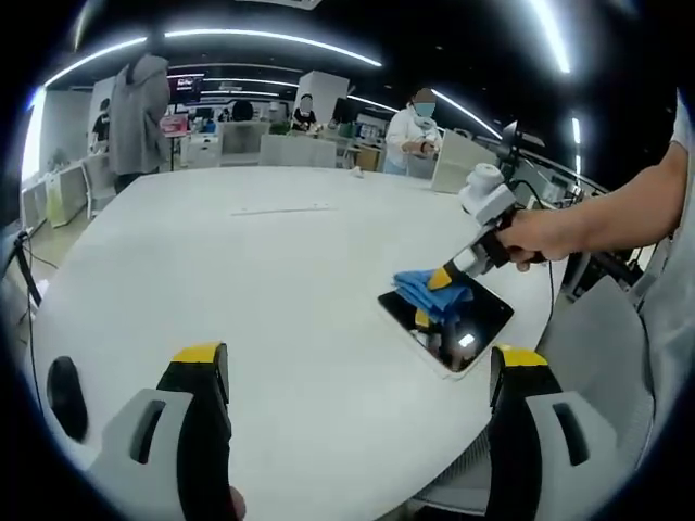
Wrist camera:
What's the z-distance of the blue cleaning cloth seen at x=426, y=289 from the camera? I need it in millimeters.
343 mm
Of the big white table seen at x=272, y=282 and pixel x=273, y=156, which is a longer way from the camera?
Pixel x=273, y=156
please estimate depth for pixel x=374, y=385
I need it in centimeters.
22.8 cm
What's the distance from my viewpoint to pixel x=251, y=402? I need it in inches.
7.1 in
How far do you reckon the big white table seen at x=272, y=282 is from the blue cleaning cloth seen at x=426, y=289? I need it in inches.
9.7 in
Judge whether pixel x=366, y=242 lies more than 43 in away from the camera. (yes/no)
No
